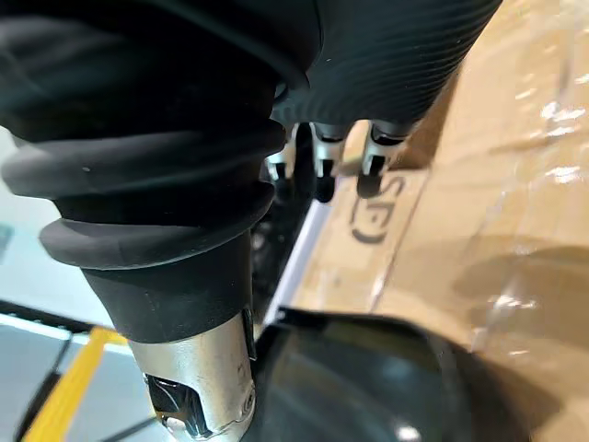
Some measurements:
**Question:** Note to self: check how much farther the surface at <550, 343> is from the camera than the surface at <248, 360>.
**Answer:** The surface at <550, 343> is farther by 70 mm.

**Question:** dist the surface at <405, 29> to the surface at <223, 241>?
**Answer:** My estimate is 61 mm.

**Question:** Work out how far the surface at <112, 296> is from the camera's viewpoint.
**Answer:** Looks like 68 mm.

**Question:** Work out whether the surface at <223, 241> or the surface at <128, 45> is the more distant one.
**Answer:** The surface at <223, 241> is deeper.

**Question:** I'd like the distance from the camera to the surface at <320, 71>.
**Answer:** Estimated at 70 mm.

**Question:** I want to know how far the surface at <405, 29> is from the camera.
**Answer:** Its depth is about 60 mm.

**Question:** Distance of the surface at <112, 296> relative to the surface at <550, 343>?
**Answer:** 230 mm

